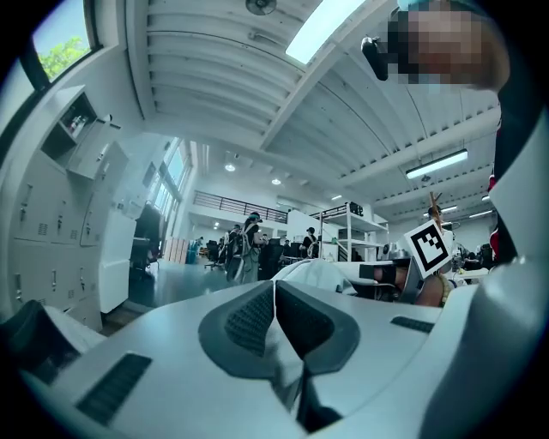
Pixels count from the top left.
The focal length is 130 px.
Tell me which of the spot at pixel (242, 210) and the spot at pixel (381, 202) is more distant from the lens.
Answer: The spot at pixel (242, 210) is further away.
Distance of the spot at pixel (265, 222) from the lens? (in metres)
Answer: Roughly 5.71 metres from the viewpoint.
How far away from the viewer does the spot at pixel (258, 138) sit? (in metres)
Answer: It's roughly 2.10 metres from the lens.
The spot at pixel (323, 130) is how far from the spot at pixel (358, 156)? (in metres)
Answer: Looks like 1.02 metres.
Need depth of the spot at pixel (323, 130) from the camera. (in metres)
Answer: It's about 1.82 metres away.
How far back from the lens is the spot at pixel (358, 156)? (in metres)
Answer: I'd estimate 2.25 metres.
